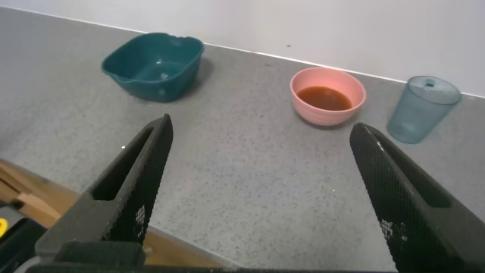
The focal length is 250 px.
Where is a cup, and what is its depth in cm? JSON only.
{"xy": [422, 108], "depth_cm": 42.2}
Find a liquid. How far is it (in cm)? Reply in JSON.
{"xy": [326, 96], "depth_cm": 55.3}
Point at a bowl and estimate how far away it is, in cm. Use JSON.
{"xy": [326, 112], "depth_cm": 44.9}
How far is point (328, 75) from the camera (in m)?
0.546
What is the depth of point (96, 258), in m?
0.060
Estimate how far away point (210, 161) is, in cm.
47.0
